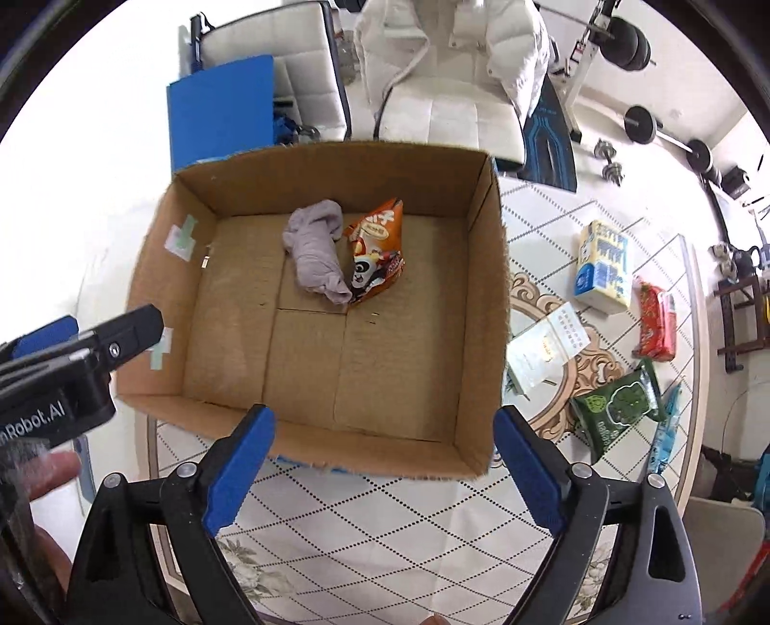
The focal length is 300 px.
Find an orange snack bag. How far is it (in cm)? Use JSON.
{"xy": [377, 245], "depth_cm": 26.0}
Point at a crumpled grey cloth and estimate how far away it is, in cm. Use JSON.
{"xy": [315, 253], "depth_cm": 27.0}
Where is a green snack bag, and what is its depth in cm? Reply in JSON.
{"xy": [618, 402], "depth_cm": 23.7}
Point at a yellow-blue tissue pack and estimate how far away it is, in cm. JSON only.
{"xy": [604, 267], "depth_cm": 24.8}
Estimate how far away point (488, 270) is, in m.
0.224
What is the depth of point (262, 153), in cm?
22.2
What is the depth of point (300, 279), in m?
0.277
